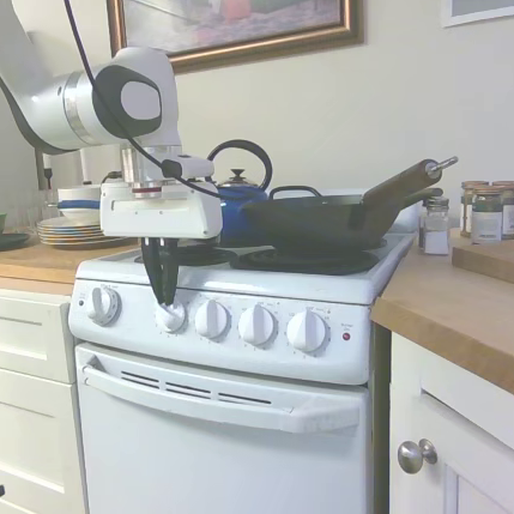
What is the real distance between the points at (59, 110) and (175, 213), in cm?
19.3
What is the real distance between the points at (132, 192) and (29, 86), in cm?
18.6
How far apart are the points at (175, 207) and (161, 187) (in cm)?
3.3
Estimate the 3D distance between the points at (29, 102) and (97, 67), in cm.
10.2
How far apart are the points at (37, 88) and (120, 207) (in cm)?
19.7
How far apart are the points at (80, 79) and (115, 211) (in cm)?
21.1
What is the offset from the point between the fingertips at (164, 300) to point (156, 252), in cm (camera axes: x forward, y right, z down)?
-1.3, -1.0, -7.1
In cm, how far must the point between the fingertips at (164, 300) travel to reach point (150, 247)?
8.1
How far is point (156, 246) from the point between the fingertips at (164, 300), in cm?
8.3
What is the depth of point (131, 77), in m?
0.552
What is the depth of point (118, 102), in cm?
53.8
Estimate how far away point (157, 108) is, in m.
0.594
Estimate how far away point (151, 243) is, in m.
0.677
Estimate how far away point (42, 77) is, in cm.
59.5
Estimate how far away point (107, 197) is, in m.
0.701
